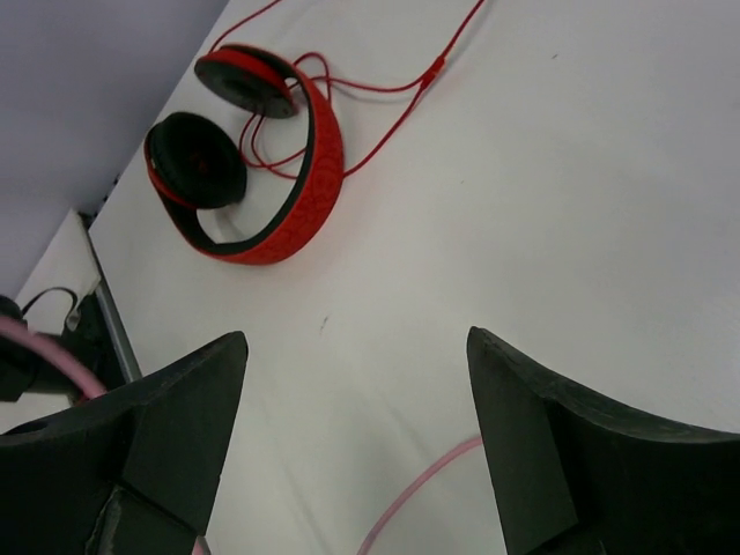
> which way to nudge the arm for the ear cup at 199,164, left or right
1: left
2: right
1: left
> Along the direction of approach, how far does the ear cup at 199,164 lie ahead of the tips?
1: 4 inches
2: 6 inches
3: 10 inches
4: 3 inches
3: 10 inches
